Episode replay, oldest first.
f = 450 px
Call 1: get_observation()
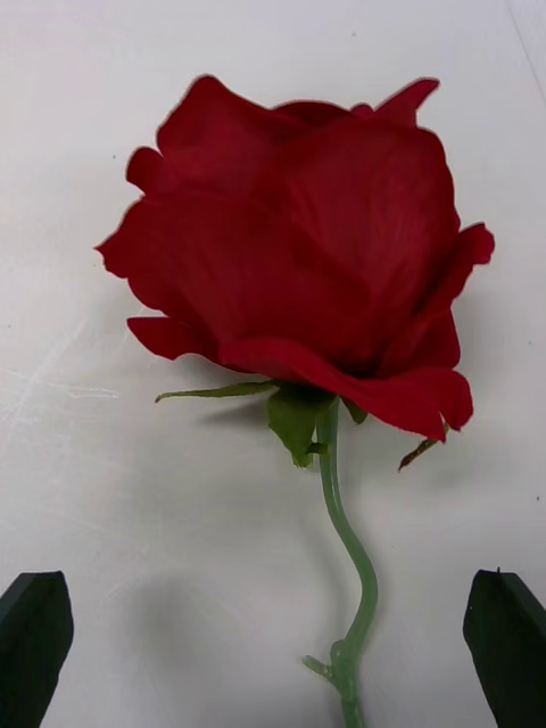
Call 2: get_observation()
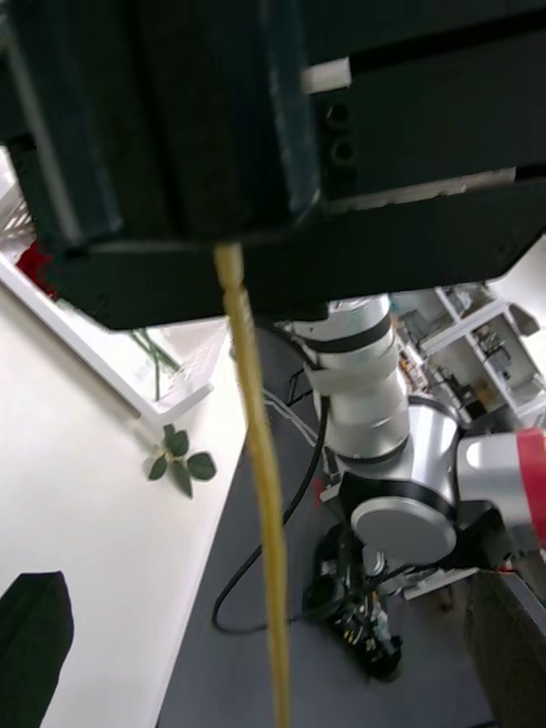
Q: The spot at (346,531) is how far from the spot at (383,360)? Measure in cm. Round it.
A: 234
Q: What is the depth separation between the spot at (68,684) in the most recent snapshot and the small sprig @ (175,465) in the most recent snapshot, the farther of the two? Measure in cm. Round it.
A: 27
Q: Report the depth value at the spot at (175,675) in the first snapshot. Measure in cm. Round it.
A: 13
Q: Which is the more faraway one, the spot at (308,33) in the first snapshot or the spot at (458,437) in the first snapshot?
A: spot at (308,33) in the first snapshot
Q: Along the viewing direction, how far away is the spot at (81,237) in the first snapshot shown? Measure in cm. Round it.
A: 15
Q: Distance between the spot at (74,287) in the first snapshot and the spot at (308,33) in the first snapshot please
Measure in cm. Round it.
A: 12
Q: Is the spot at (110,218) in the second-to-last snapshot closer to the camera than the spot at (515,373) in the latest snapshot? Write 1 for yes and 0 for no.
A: 1
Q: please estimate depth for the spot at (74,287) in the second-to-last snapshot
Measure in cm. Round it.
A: 15
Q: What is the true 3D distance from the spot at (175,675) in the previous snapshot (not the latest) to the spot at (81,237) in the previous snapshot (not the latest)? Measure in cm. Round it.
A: 14
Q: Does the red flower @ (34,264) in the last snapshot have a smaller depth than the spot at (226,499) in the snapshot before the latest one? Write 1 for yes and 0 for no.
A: 0
